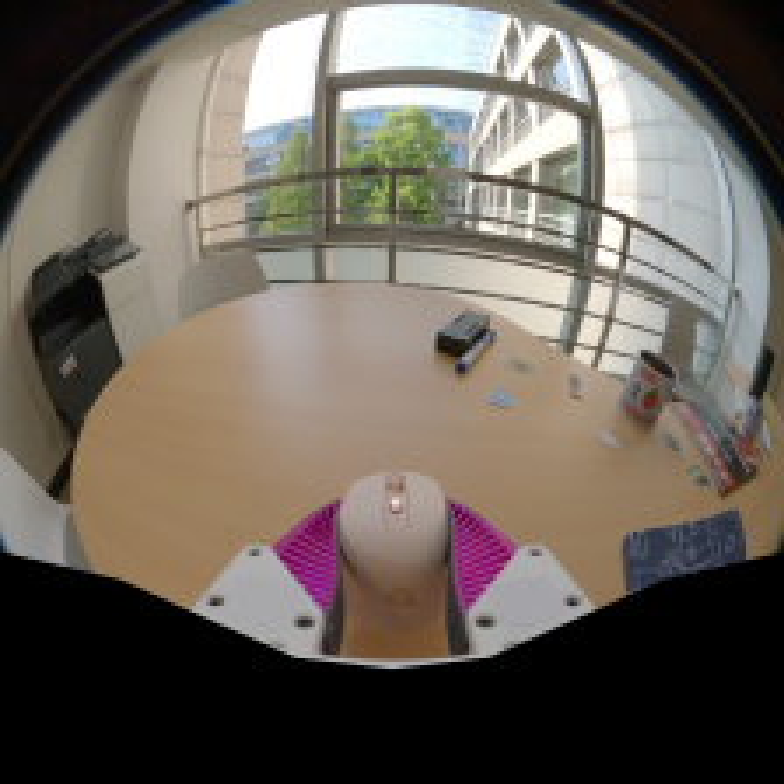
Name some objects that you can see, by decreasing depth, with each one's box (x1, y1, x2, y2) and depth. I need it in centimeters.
1. white chair: [178, 248, 270, 318], 96.4 cm
2. blue marker pen: [455, 329, 497, 374], 47.3 cm
3. black box: [434, 312, 490, 357], 44.3 cm
4. small sticker: [504, 357, 539, 378], 42.2 cm
5. small sticker: [567, 374, 588, 399], 39.5 cm
6. small sticker: [486, 388, 514, 410], 36.6 cm
7. white printed mug: [620, 350, 679, 427], 28.7 cm

